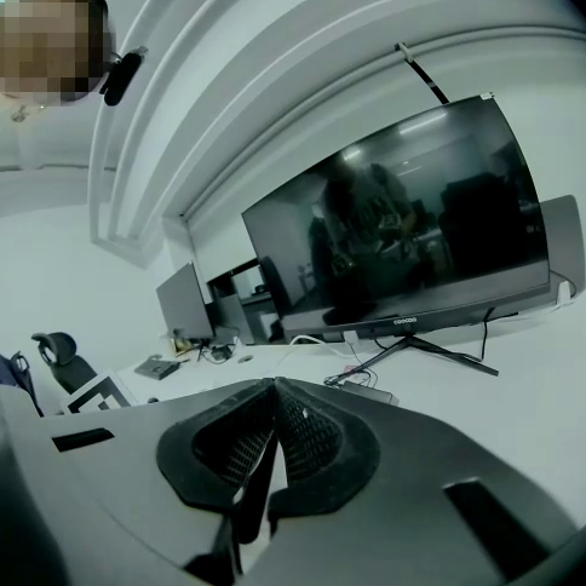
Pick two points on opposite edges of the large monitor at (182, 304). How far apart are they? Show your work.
Physical span ≈ 35.3 cm
Edge pixels: (173, 275), (193, 338)
Apparent span = √((193 - 173)² + (338 - 275)²) = 66 px
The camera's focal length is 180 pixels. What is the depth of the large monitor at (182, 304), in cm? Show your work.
Depth = focal length × physical span / apparent span = 180 × 35.3 / 66 = 96.3 cm
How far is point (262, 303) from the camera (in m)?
1.179
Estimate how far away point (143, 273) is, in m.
1.746
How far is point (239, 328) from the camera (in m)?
0.821
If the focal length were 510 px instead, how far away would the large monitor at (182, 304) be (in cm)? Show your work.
Depth = focal length × physical span / apparent span = 510 × 35.3 / 66 = 272.8 cm
